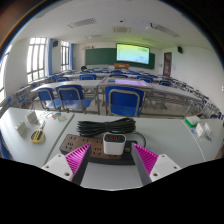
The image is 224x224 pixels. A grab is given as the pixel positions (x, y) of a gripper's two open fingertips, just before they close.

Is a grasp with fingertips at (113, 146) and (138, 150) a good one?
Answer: No

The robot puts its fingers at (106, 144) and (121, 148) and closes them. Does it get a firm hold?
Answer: No

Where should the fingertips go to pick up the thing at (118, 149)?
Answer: [[101, 143], [126, 148]]

